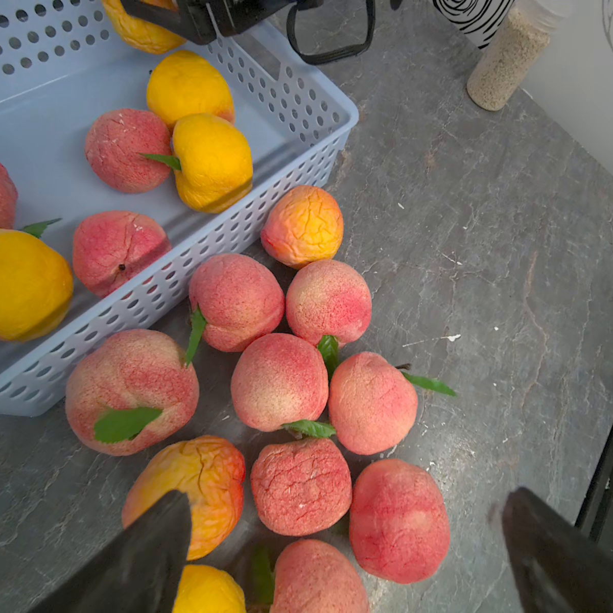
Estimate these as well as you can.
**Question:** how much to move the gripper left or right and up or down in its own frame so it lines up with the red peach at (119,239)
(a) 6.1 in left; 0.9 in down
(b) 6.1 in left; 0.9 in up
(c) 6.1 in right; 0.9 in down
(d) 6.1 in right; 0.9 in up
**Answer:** b

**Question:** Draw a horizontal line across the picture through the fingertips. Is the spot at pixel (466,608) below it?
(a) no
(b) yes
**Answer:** b

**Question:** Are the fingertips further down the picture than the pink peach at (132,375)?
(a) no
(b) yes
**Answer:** b

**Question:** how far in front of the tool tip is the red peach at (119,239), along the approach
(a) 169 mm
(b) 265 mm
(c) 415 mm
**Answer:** a

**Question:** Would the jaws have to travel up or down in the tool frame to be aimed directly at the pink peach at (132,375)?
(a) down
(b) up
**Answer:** a

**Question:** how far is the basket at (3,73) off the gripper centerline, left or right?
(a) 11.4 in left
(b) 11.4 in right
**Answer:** a

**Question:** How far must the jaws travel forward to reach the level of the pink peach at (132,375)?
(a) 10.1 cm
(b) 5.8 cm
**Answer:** a

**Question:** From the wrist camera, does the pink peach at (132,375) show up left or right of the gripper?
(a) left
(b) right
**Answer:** a

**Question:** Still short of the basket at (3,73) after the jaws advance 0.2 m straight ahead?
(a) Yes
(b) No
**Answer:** a

